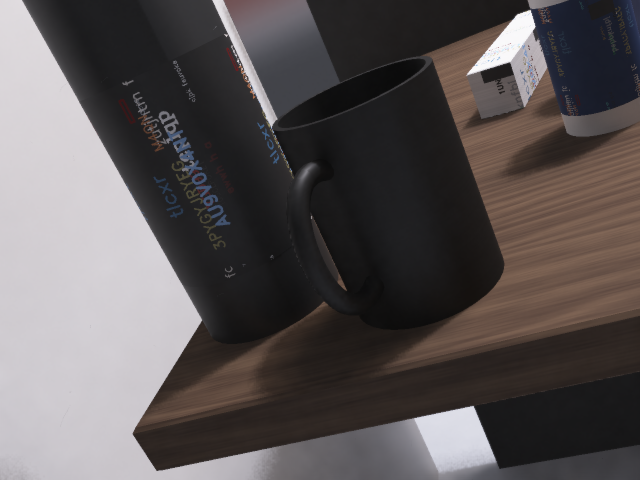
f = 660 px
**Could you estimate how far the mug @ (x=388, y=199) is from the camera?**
29.0 centimeters

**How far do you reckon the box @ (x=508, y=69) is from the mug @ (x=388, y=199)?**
30.1 centimeters

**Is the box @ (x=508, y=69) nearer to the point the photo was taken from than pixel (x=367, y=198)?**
no

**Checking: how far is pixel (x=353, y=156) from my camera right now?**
28.4 centimeters

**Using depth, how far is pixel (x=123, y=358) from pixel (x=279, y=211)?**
27.1 centimeters

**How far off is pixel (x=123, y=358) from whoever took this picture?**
56.0 centimeters

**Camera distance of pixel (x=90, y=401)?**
51.0 centimeters

